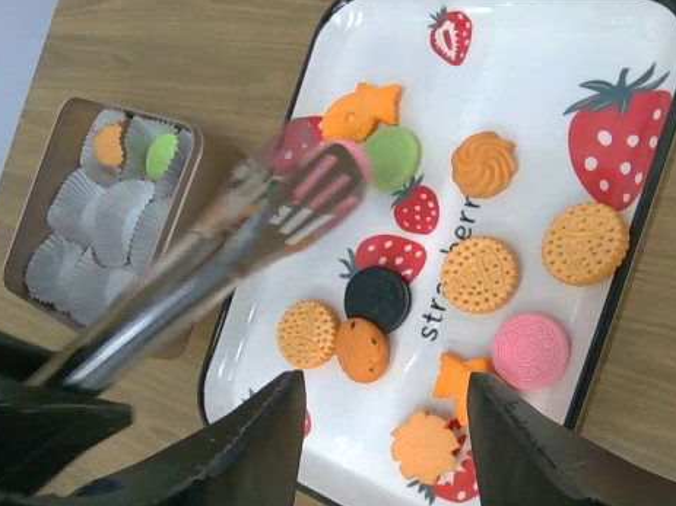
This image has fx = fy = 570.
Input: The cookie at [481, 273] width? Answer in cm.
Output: The breadth of the cookie at [481, 273] is about 4.8cm.
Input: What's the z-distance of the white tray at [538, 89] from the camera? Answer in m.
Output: From the viewpoint of this photo, the white tray at [538, 89] is 0.350m away.
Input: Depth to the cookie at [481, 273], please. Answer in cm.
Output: From the viewpoint of this photo, the cookie at [481, 273] is 34.1cm away.
